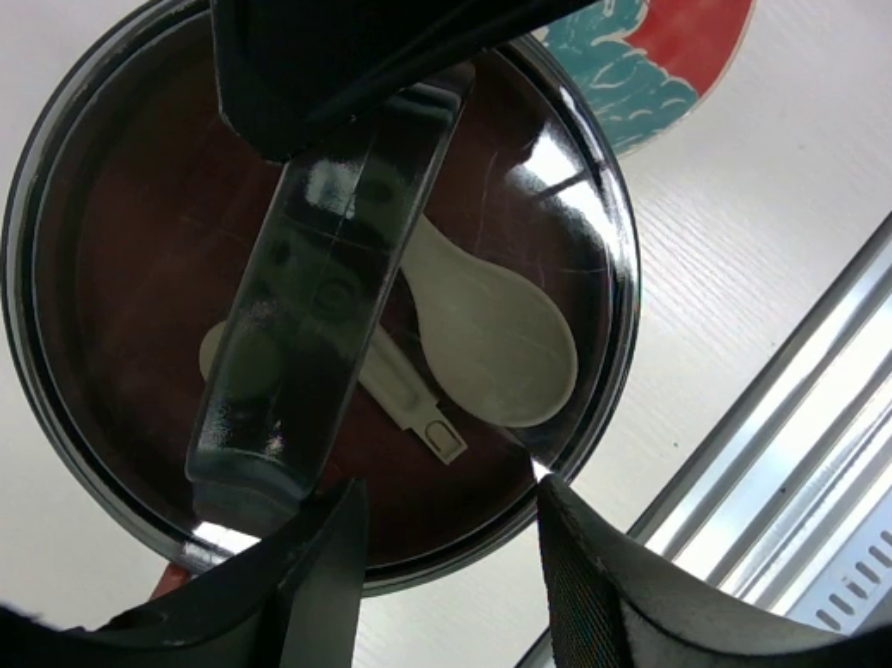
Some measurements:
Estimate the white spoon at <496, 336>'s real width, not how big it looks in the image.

Around 4.3 centimetres across.

